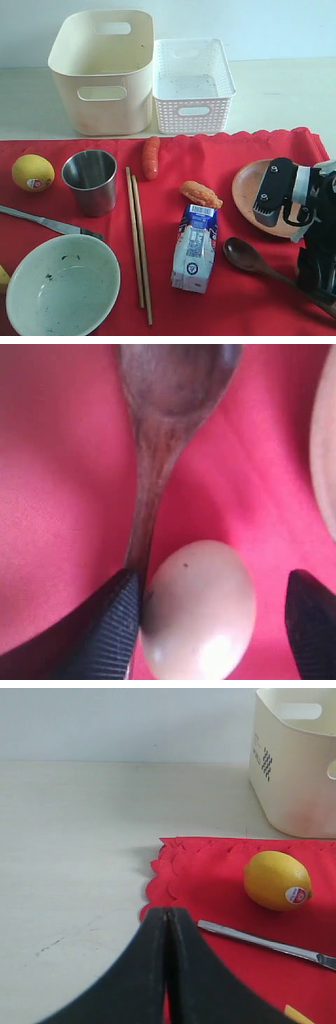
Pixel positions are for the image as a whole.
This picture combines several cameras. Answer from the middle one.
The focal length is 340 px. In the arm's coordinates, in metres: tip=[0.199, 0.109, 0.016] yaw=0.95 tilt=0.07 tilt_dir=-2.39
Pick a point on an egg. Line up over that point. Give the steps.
Egg: at (199, 613)
Where the gripper would land: (209, 589)
Error right in the image ≈ -0.002 m
Error up in the image ≈ 0.000 m
Image right, in the arm's axes = (cos(yaw), sin(yaw)) = (cos(0.95), sin(0.95)) = (0.582, 0.813)
Image up, in the arm's axes = (-sin(yaw), cos(yaw)) = (-0.813, 0.582)
Move = error right × image right + error up × image up = -0.002 × (0.582, 0.813) + 0.000 × (-0.813, 0.582) = (-0.001, -0.002) m
New position = tip + move = (0.199, 0.109) + (-0.001, -0.002) = (0.198, 0.107) m
Length of the move = √((-0.001)² + (-0.002)²) = 0.002 m
Lined up before the move (within 0.02 m)? 0.002 < 0.02, so yes
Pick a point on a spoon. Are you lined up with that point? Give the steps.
Spoon: at (157, 449)
Where the gripper would land: (209, 589)
Error right in the image ≈ -0.020 m
Error up in the image ≈ 0.046 m
Image right, in the arm's axes = (cos(yaw), sin(yaw)) = (cos(0.95), sin(0.95)) = (0.582, 0.813)
Image up, in the arm's axes = (-sin(yaw), cos(yaw)) = (-0.813, 0.582)
Move = error right × image right + error up × image up = -0.020 × (0.582, 0.813) + 0.046 × (-0.813, 0.582) = (-0.049, 0.011) m
New position = tip + move = (0.199, 0.109) + (-0.049, 0.011) = (0.150, 0.120) m
Length of the move = √((-0.049)² + 0.011²) = 0.050 m
Lined up (within 0.02 m)? 0.050 ≥ 0.02, so no
